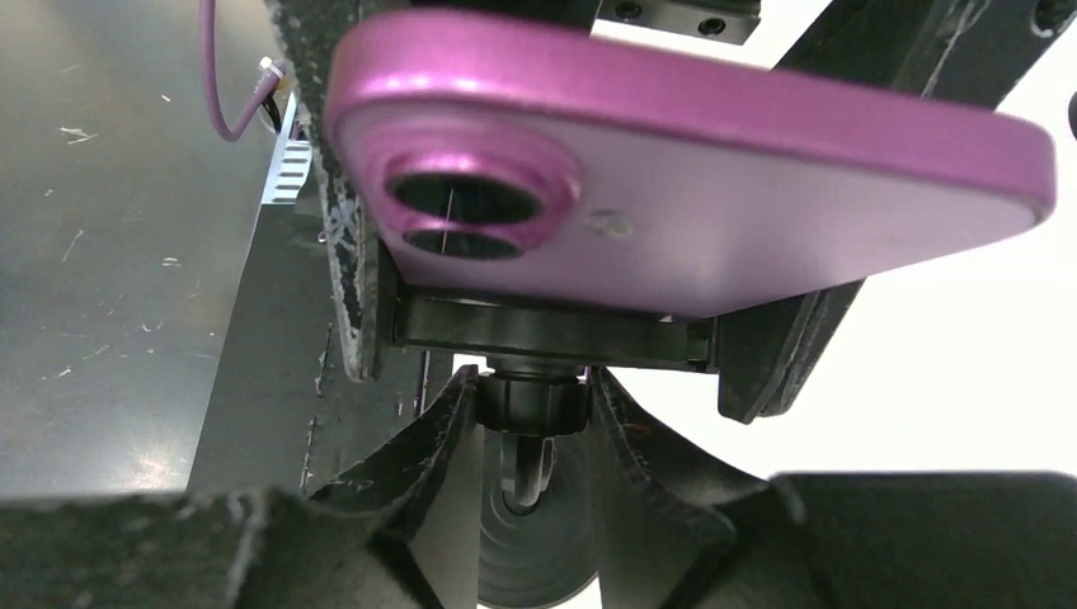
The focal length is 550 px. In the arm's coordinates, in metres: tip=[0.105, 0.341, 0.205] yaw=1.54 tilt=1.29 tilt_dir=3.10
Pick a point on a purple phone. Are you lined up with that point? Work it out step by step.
Purple phone: at (584, 170)
Where the gripper would land if it went straight down: (534, 374)
Error right in the picture ~ 0.005 m
Error up in the picture ~ -0.004 m
Picture right, in the arm's axes = (cos(yaw), sin(yaw)) = (cos(1.54), sin(1.54)) = (0.031, 1.000)
Picture up, in the arm's axes = (-sin(yaw), cos(yaw)) = (-1.000, 0.031)
Move = error right * picture right + error up * picture up = 0.005 * (0.031, 1.000) + (-0.004) * (-1.000, 0.031) = (0.004, 0.005) m
Target = tip + move = (0.105, 0.341) + (0.004, 0.005) = (0.109, 0.346) m
Length of the move = sqrt(0.004**2 + 0.005**2) = 0.006 m
Lined up (within 0.02 m)? 0.006 < 0.02, so yes
